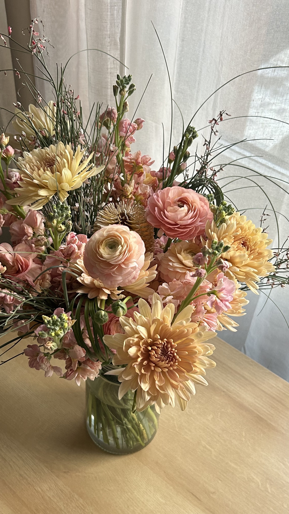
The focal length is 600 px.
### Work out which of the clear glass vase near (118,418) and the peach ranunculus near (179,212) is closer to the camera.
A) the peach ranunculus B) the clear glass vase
A) the peach ranunculus

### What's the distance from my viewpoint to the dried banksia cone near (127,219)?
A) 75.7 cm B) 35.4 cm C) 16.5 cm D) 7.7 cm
A) 75.7 cm

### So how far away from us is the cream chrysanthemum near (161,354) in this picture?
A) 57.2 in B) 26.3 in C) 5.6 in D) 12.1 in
B) 26.3 in

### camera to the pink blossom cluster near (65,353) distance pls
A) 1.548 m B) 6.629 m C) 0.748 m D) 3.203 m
C) 0.748 m

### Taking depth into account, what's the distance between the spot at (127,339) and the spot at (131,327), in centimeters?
1.6 cm

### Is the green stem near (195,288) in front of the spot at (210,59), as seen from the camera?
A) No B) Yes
B) Yes

